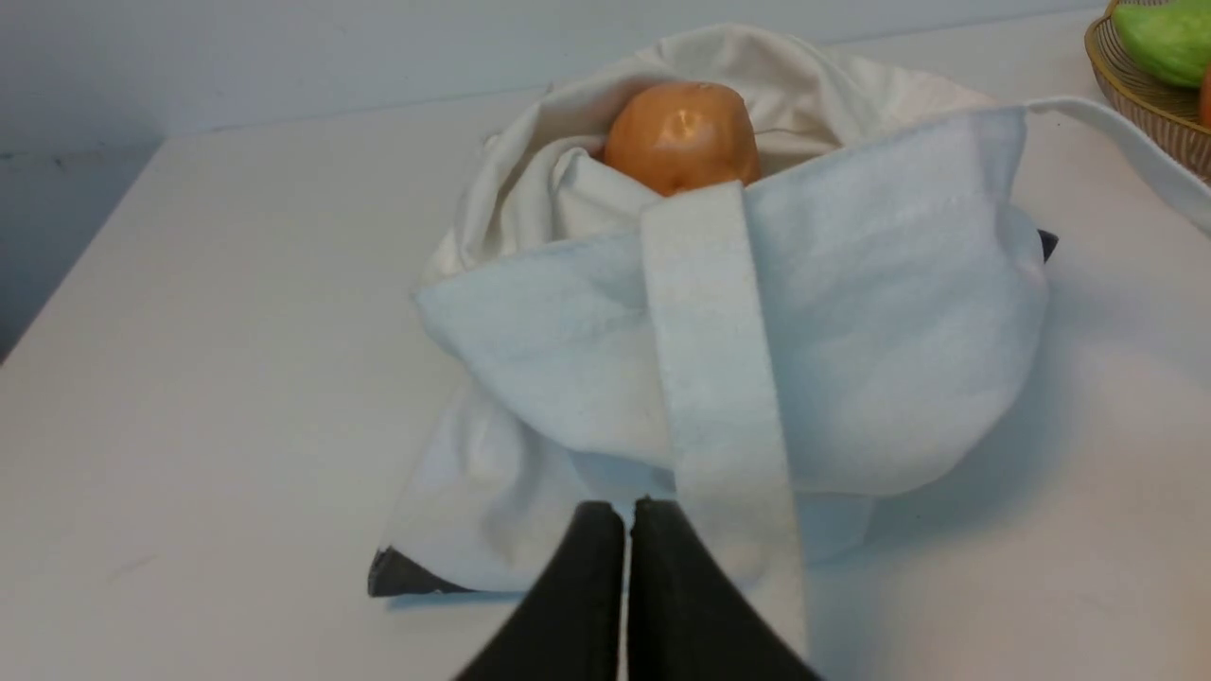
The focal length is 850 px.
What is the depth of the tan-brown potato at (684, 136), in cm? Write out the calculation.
Actual size: about 5.5 cm
Edge pixels: (602, 149), (753, 126)
Size in the image = sqrt((753 - 602)^2 + (149 - 126)^2) = 153 px
Depth = focal length * actual size / size in the image = 850 * 5.5 / 153 = 30.6 cm
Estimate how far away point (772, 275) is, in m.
0.21
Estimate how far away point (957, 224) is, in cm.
21.0
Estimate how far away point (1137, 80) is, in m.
0.44
